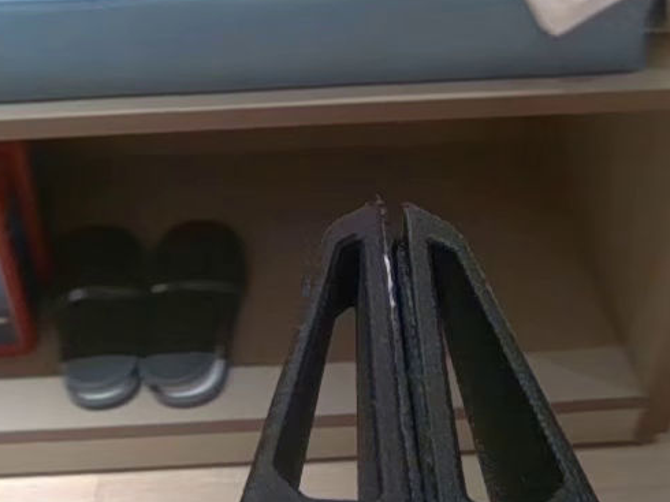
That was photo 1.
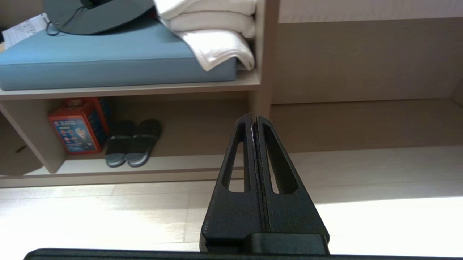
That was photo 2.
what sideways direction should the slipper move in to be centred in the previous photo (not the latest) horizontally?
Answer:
right
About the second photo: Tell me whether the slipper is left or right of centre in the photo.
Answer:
left
